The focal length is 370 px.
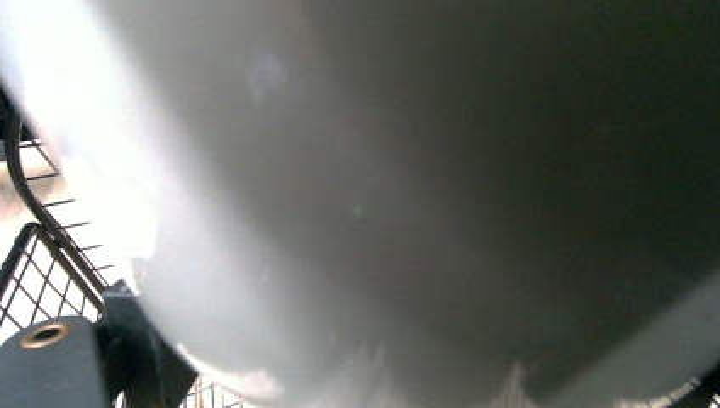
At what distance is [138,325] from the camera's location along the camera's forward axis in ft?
0.227

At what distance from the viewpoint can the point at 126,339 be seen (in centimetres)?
7.0

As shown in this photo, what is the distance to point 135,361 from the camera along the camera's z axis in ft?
0.236
